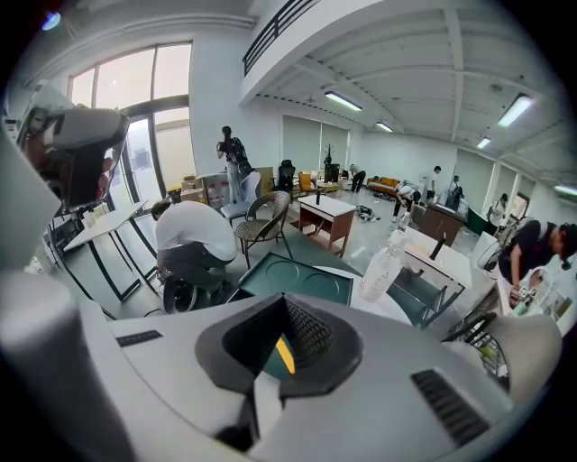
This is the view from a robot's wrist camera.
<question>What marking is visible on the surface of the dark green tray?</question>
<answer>Circular outlines</answer>
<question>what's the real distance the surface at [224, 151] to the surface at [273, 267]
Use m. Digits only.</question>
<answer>2.66</answer>
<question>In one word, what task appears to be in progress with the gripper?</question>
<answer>Manipulation</answer>
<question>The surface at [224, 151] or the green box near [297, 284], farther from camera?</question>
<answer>surface at [224, 151]</answer>
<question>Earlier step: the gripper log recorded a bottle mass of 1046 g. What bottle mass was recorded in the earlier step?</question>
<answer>1046 g</answer>
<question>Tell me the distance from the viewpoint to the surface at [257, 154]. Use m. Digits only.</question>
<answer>3.59</answer>
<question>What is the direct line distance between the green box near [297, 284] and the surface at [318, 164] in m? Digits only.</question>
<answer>5.43</answer>
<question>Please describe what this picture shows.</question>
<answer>A wide-angle view from a gripper shows a bright, high-ceilinged room with white walls, tables, chairs and several people, with a dark green tray and a translucent bottle just beyond the gripper.</answer>
